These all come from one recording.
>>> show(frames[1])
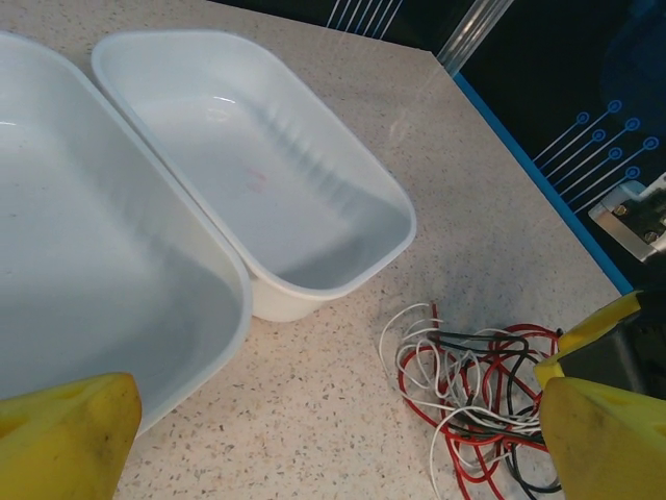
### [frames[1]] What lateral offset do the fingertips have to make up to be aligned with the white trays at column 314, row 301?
Left 0.015 m

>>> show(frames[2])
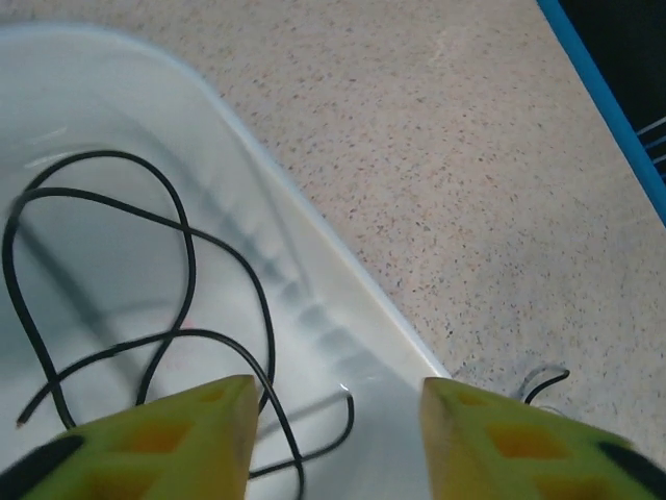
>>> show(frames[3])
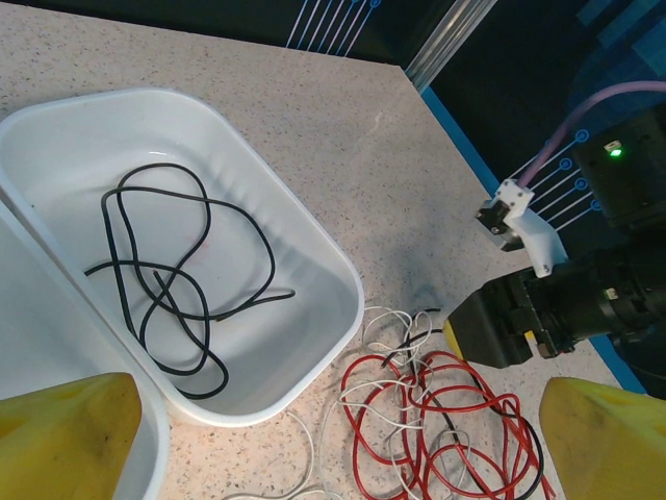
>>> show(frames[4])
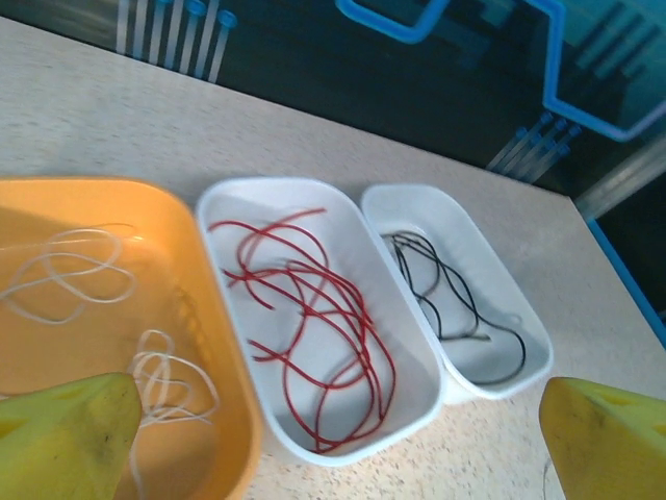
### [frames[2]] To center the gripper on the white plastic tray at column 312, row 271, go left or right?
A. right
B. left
B.

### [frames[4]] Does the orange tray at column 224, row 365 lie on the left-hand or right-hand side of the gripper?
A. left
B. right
A.

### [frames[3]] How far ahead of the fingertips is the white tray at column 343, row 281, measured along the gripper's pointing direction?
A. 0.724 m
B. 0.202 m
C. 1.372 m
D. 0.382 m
B.

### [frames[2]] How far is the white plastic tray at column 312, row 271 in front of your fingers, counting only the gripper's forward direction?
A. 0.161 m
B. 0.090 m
B.

